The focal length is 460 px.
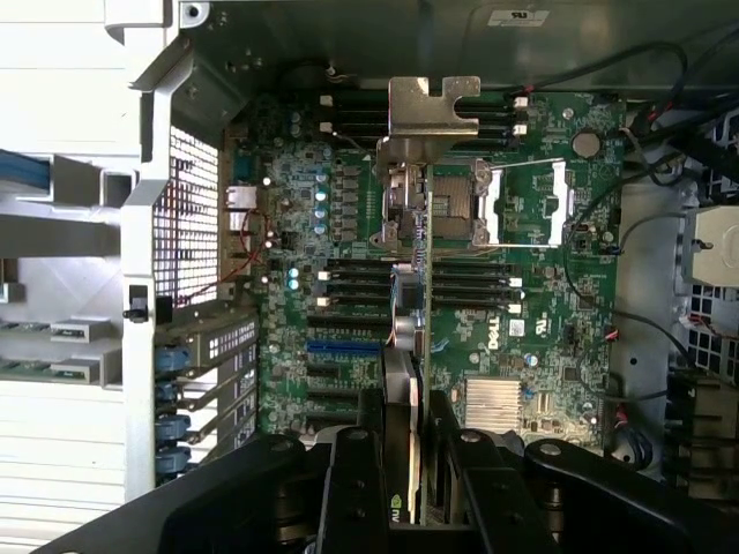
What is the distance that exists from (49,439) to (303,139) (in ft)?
1.203

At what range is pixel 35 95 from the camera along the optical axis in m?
0.409

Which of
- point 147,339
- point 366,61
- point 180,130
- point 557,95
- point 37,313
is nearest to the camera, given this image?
point 147,339

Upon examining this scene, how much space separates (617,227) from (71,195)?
1.453 ft

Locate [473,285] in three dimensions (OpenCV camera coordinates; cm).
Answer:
(8.3, 0.3, 35.7)

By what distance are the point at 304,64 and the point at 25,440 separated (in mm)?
426

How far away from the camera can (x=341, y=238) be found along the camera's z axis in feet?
1.204

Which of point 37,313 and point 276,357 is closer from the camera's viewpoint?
point 276,357

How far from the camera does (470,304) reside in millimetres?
358

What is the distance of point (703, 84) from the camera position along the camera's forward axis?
31.6 centimetres

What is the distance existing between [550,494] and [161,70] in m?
0.251

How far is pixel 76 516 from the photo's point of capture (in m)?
0.426

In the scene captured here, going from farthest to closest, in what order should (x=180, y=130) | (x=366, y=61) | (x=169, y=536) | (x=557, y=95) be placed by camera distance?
(x=557, y=95)
(x=366, y=61)
(x=180, y=130)
(x=169, y=536)

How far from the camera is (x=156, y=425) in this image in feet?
0.844

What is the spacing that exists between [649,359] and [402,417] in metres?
0.320

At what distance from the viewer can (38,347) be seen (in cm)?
41.1

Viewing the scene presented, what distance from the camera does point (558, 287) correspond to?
35.5 cm

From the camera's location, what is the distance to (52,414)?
42.2 cm

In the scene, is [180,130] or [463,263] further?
[463,263]

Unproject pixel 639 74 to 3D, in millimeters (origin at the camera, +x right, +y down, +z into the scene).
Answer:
(186, -143, 309)

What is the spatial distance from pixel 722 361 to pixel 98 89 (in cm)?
54.9

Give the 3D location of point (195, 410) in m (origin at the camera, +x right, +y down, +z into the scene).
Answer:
(-0.105, 0.078, 0.274)
